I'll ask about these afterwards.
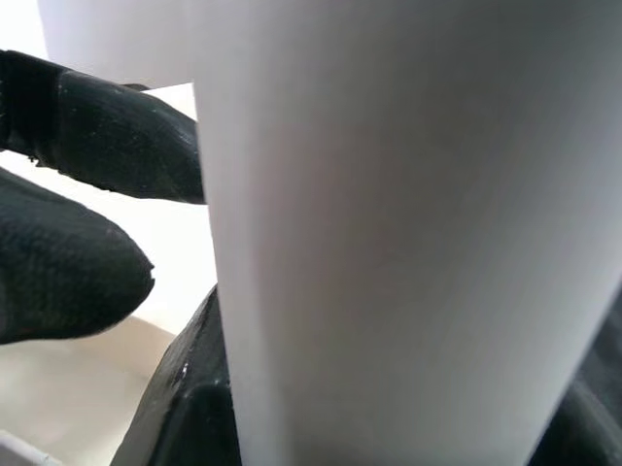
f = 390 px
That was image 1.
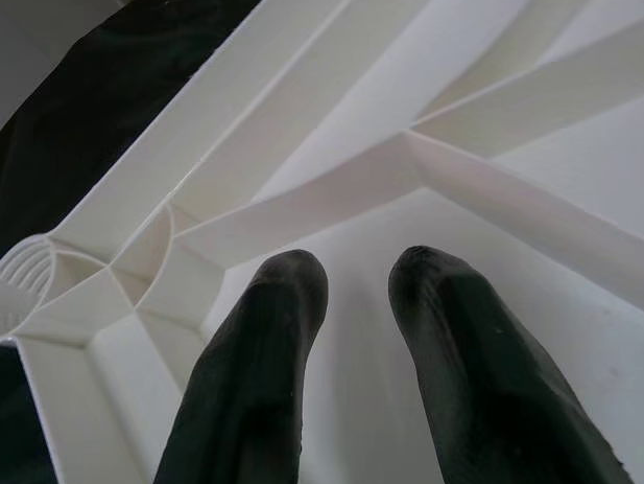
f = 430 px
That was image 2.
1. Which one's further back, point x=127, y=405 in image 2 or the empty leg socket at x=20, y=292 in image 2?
empty leg socket at x=20, y=292 in image 2
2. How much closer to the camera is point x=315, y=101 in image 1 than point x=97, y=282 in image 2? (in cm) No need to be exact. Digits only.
13
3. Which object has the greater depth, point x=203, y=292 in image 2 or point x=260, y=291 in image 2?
point x=203, y=292 in image 2
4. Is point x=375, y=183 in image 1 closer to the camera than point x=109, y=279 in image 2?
Yep
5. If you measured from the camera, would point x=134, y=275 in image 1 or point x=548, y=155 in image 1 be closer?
point x=548, y=155 in image 1
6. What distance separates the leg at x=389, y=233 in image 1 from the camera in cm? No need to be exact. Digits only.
5
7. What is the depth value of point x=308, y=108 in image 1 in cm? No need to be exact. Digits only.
4
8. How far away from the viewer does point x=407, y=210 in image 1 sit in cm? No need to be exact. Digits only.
5
